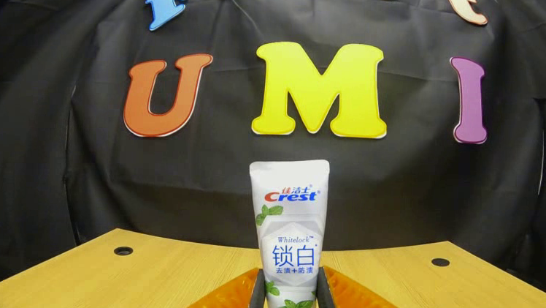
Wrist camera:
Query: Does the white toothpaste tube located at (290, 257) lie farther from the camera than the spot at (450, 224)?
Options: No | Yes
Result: No
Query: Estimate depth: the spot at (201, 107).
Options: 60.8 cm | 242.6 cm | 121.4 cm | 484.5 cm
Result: 60.8 cm
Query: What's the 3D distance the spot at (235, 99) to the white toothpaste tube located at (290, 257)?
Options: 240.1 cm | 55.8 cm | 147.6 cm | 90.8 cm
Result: 55.8 cm
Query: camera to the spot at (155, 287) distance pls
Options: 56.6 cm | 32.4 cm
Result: 32.4 cm
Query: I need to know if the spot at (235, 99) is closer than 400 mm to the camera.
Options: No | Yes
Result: No
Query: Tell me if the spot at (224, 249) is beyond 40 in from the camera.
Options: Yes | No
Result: No
